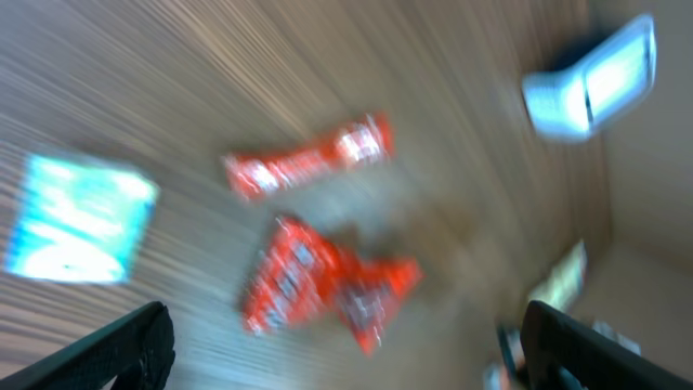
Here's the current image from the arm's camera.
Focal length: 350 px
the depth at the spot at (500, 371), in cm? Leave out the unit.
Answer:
81.7
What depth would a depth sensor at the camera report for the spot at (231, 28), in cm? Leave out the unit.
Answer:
23.0
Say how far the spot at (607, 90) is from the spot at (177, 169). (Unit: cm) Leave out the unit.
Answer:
47.6
